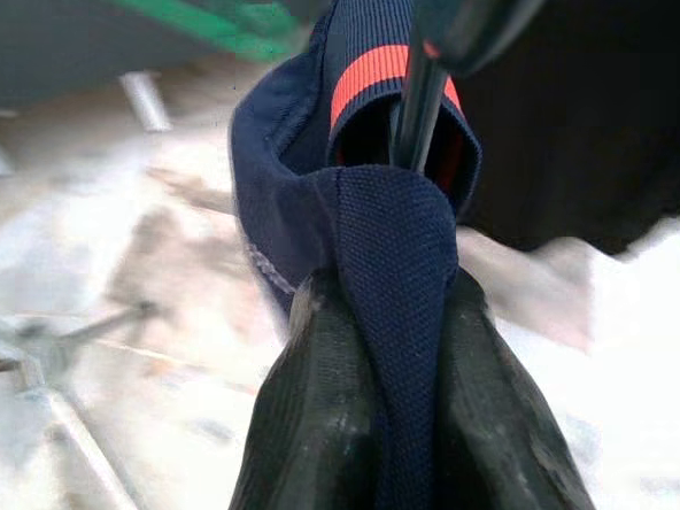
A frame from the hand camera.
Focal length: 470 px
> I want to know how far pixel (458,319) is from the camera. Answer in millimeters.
65 millimeters
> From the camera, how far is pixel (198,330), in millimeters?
826 millimeters
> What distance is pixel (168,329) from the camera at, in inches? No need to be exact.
33 inches
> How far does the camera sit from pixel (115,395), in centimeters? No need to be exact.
78 centimeters
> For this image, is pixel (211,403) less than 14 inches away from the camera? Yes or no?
no
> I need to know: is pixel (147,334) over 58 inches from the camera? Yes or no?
no
